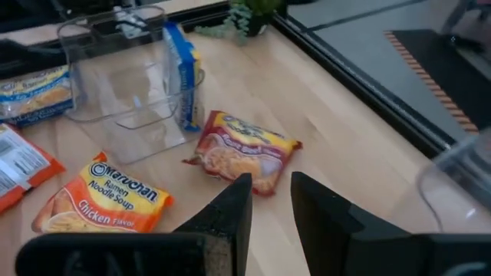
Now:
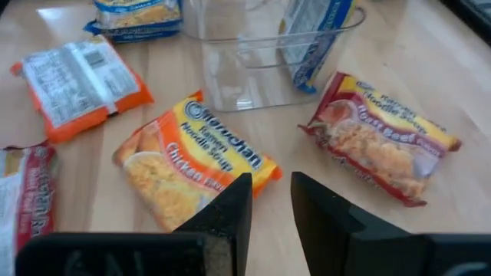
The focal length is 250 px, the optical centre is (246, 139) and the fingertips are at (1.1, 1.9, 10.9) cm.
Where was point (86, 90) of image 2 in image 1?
out of view
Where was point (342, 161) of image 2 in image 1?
[219, 178]
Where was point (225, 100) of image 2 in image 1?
[128, 153]
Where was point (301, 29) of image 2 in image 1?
[173, 88]
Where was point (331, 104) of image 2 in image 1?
[206, 138]
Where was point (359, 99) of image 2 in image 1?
[223, 130]
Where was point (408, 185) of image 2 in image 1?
[259, 184]
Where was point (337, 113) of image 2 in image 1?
[208, 144]
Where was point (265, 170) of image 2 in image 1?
[159, 201]
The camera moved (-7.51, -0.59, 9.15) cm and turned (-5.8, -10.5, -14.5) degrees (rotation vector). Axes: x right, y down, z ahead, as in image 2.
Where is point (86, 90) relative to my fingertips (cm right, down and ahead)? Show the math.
In image 1: out of view, so can't triangulate
Estimated depth ~ 27.0 cm
Right of the camera ~ -17.6 cm
Down from the camera ~ -5.4 cm
Offset = (right, down, depth) - fingertips = (-17.6, -5.4, 27.0) - (1.1, 1.9, 10.9) = (-18.7, -7.3, 16.1) cm
If I closed now, would that point be between the fingertips? no
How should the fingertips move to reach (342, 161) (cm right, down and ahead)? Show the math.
In image 1: (219, 178)
Lens distortion: small
Corrected for the turn = (219, 178) rotated by (5.8, 10.5, 14.5) degrees = (259, 150)
Disparity in x = 259 - 342 = -83 px
Pixels from centre = 259 - 246 = 13 px
Depth = (focal length * move right - pixels from centre * move ahead) / disparity = (250 * (-7.51) - 13 * 9.15) / (-83) = (-1877.5 - 118.95) / (-83) = -1996.45 / (-83) = 24.1 cm
Right of the camera = (x - centre x) * depth / focal length = (342 - 246) * 24.1 / 250 = 9.3 cm
Down from the camera = (y - centre y) * depth / focal length = (161 - 139) * 24.1 / 250 = 2.1 cm
Offset = (right, down, depth) - fingertips = (9.3, 2.1, 24.1) - (1.1, 1.9, 10.9) = (8.2, 0.2, 13.2) cm
If I closed now, would that point be between the fingertips? no
